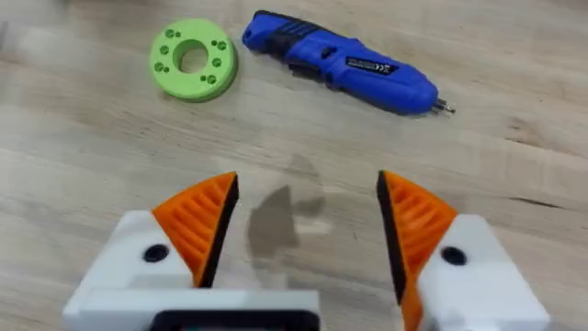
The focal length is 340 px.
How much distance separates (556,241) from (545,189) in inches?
2.07

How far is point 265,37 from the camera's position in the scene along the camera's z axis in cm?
34.0

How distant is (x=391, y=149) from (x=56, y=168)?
14.06 inches

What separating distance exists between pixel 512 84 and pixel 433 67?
0.09 meters

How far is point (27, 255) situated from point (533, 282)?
20.33 inches

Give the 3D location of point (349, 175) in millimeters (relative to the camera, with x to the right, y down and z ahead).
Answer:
(54, 15, 352)

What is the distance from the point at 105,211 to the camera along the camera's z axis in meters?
0.35

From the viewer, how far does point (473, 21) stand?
1.220 feet

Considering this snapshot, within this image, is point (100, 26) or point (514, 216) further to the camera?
point (100, 26)

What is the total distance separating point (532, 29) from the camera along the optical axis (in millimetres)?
369

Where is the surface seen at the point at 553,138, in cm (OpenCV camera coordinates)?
(26.9, -2.3, 35.4)

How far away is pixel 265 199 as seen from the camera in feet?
1.15

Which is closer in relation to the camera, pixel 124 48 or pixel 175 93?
pixel 175 93

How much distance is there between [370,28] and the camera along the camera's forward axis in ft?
1.22

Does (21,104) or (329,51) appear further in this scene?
(21,104)

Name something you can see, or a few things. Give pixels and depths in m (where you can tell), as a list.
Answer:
- blue screwdriver (340, 62): 0.326 m
- bright green ring-shaped disc (192, 60)

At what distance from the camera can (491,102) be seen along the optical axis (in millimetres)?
360

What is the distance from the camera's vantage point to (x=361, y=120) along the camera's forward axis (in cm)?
36.0
